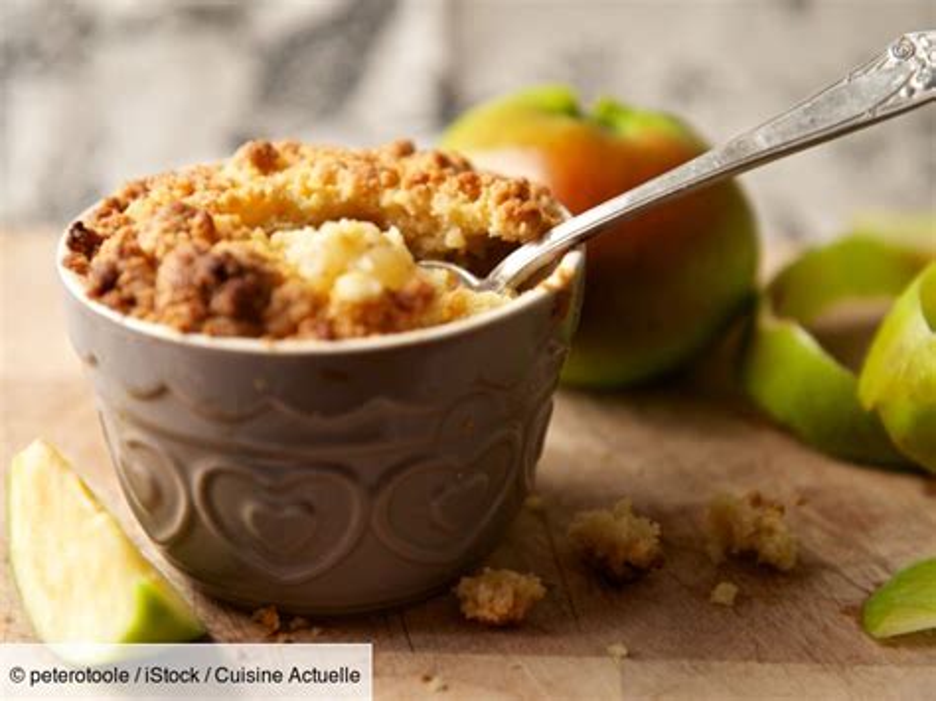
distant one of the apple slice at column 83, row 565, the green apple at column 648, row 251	The green apple
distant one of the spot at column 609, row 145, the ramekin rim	The spot at column 609, row 145
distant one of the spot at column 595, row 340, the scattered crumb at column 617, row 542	The spot at column 595, row 340
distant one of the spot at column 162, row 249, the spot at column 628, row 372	The spot at column 628, row 372
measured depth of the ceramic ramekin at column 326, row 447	0.361 metres
